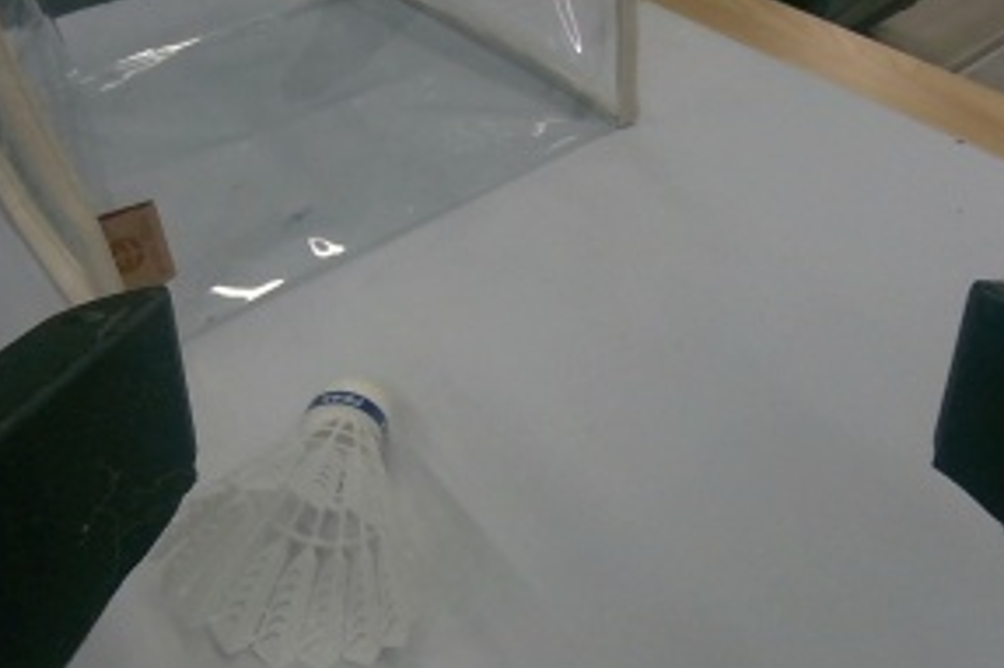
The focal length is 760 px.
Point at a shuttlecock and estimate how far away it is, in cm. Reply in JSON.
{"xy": [302, 547], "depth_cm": 21.6}
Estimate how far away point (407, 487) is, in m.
0.229
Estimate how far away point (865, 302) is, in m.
0.282
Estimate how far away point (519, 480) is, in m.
0.231
